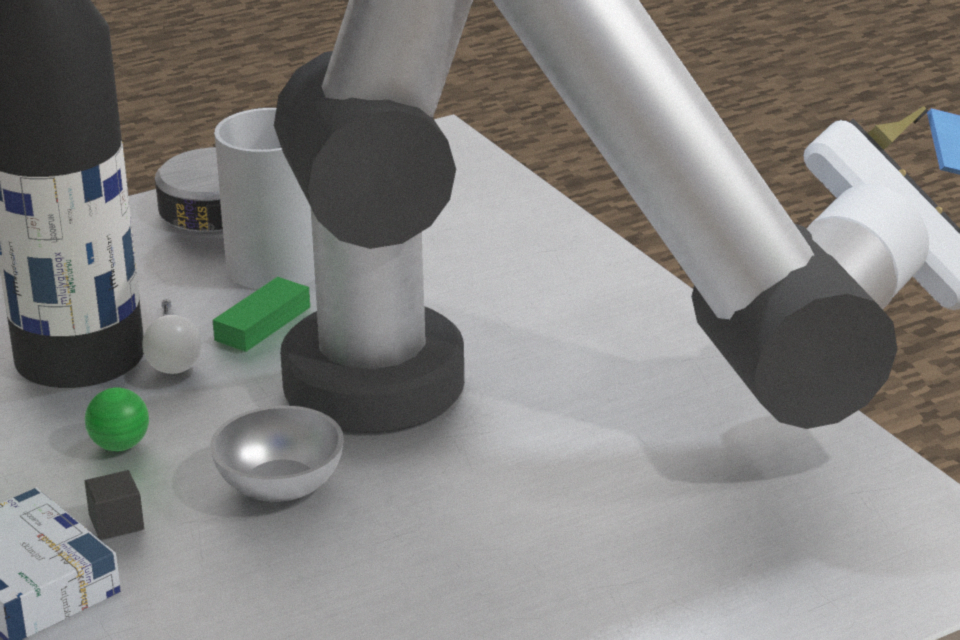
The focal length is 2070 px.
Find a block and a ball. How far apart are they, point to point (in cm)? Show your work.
Block: pixel (114, 504), depth ≈ 121.2 cm
Ball: pixel (172, 344), depth ≈ 135.8 cm
Offset across the image ≈ 9.3 cm
Depth offset = 135.8 - 121.2 = 14.6 cm
Total distance = √(offset across the image² + depth offset²) = √(9.3² + 14.6²) = 17.3 cm
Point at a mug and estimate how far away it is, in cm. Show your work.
Pixel: (261, 204)
Edge pixels: (257, 109), (271, 279)
Size in the image = √((271 - 257)² + (279 - 109)²) = 171 px
Physical size ≈ 12.3 cm
Distance from the camera = focal length · physical size / size in the image = 2070 · 12.3 / 171 = 148.9 cm
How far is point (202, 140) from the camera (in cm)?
325.4
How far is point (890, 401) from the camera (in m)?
2.570
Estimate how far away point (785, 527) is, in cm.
122.3
